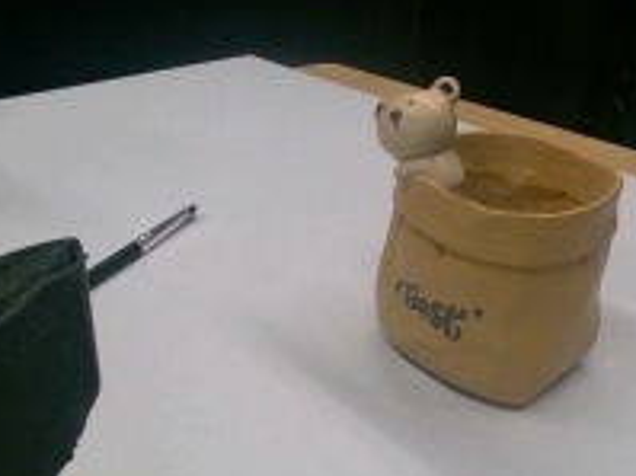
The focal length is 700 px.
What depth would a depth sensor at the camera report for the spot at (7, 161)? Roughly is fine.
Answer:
Approx. 47 centimetres.
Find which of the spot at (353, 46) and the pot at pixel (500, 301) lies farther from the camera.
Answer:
The spot at (353, 46).
